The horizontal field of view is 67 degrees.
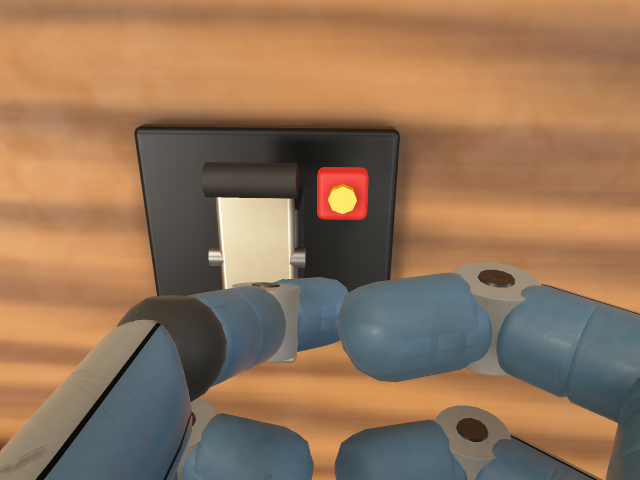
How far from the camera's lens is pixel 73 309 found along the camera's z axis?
12.38 inches

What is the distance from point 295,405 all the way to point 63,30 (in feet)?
0.870

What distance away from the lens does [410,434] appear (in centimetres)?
10.4

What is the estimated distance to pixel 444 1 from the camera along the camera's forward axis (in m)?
0.239

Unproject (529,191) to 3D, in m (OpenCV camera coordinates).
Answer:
(0.118, -0.027, 0.273)

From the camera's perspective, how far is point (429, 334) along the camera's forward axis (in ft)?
0.272

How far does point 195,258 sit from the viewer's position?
28.0cm

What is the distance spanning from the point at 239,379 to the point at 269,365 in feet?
0.079

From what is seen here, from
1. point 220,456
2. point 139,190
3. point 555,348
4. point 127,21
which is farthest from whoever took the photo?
point 139,190

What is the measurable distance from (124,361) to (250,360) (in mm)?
33

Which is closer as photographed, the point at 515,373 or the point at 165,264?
the point at 515,373

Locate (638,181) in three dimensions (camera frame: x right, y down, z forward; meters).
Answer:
(0.176, -0.032, 0.269)

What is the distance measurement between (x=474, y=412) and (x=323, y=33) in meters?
0.200

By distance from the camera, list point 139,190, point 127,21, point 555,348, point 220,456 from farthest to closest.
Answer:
point 139,190, point 127,21, point 220,456, point 555,348

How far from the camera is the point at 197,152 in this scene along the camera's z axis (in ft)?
0.842

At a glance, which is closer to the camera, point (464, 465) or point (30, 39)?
point (464, 465)

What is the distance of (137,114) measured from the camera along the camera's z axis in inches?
10.43

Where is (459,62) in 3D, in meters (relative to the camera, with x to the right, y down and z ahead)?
(0.071, -0.091, 0.249)

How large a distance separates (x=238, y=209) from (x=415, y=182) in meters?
0.106

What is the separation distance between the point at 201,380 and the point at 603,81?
0.850 ft

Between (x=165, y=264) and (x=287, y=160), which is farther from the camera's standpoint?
(x=165, y=264)

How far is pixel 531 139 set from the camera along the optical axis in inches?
10.33

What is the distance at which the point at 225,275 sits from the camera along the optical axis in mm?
236
